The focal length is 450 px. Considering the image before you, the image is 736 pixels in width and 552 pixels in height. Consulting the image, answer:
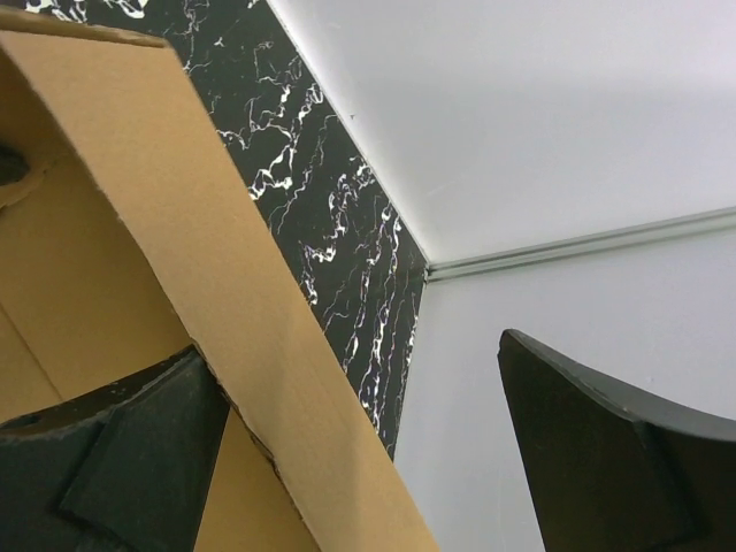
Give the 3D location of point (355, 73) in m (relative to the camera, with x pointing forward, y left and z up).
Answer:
(0.632, 0.024, 0.293)

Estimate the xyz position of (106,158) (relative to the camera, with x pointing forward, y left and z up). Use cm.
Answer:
(11.9, 7.1, 3.3)

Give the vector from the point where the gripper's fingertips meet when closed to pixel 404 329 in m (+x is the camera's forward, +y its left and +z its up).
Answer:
(0.580, -0.053, -0.059)

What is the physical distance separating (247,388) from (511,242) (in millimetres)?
763

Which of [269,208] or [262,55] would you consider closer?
[269,208]

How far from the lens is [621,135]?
0.626 metres

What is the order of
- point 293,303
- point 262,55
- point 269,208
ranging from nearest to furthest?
point 293,303 < point 269,208 < point 262,55

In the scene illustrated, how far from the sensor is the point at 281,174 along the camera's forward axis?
52.2 centimetres

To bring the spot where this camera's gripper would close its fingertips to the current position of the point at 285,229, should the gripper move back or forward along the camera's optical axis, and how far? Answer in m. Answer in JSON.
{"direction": "forward", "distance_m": 0.362}

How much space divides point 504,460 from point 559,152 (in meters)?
0.453

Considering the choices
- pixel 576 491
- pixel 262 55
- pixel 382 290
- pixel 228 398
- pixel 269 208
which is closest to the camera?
pixel 576 491

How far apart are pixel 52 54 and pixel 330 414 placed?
134 millimetres

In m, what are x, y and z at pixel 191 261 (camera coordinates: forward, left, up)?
(0.131, 0.053, 0.006)

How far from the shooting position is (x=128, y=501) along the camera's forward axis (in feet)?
0.270

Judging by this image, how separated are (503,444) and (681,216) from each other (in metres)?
0.459

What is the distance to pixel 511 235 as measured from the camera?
81.5 cm

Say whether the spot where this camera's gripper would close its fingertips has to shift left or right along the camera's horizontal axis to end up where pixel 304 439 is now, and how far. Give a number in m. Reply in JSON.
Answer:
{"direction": "left", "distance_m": 0.021}

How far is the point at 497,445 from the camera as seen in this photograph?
0.640m

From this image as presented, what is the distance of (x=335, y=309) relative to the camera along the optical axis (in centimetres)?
57.0

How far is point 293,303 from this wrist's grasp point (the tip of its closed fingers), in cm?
3.2

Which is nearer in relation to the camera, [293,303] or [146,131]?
[146,131]

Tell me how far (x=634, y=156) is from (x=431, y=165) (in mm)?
295

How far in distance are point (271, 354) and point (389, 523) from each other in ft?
0.275

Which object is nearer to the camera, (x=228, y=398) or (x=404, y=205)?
(x=228, y=398)

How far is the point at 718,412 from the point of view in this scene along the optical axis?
0.539 metres

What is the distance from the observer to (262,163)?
1.629 feet

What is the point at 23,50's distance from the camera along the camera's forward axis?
110 millimetres
